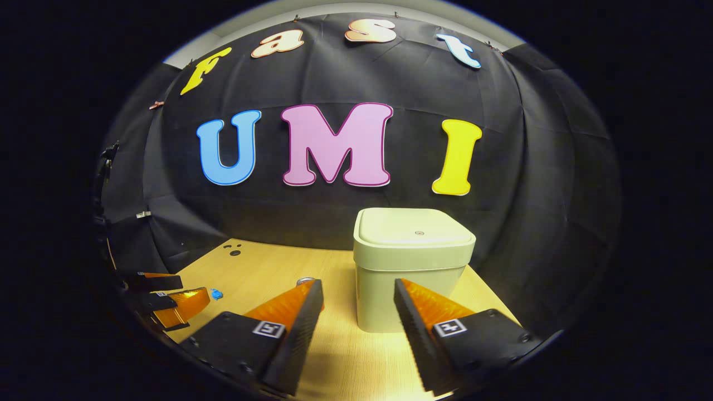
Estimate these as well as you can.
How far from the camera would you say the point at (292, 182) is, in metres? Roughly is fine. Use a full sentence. The distance between the lens and the point at (292, 182) is 0.64 m.
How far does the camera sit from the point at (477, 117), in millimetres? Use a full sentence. Relative to the camera, the point at (477, 117) sits at a depth of 491 mm.
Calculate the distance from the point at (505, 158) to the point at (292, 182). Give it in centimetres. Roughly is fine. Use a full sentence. distance from the point at (505, 158) to the point at (292, 182) is roughly 89 cm
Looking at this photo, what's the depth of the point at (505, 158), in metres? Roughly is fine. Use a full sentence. The point at (505, 158) sits 0.54 m from the camera.
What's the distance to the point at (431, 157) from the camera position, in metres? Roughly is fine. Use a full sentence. The point at (431, 157) sits 0.58 m from the camera.
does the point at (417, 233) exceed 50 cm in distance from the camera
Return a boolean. False
